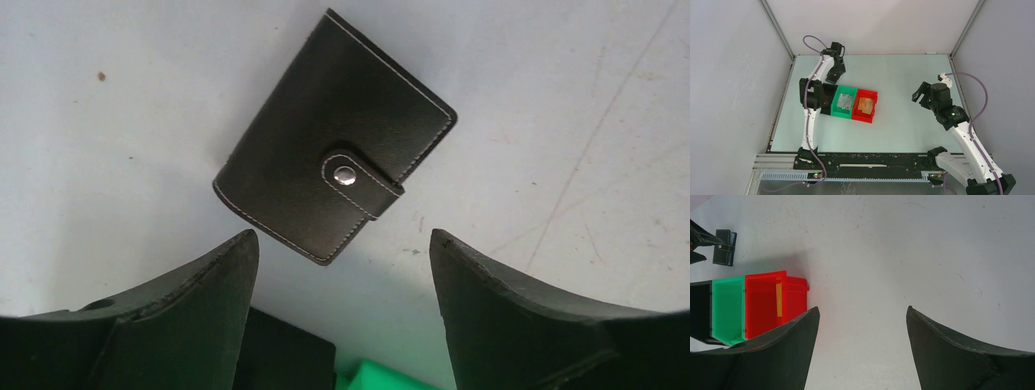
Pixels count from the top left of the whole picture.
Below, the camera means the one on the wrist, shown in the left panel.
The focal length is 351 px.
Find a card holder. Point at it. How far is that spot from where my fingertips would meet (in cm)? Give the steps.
Where the fingertips would meet: at (342, 238), depth ~ 14.9 cm
Card holder: at (334, 138), depth ~ 15.8 cm
Forward = object depth - fingertip depth = 15.8 - 14.9 = 0.9 cm
Right of the fingertips ~ -0.4 cm
Down from the fingertips ~ -4.4 cm
Distance = sqrt(forward**2 + right**2 + down**2) = sqrt(0.9**2 + (-0.4)**2 + (-4.4)**2) = 4.5 cm
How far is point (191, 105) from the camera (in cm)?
18.1
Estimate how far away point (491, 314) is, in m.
0.09
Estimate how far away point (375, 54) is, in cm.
14.4
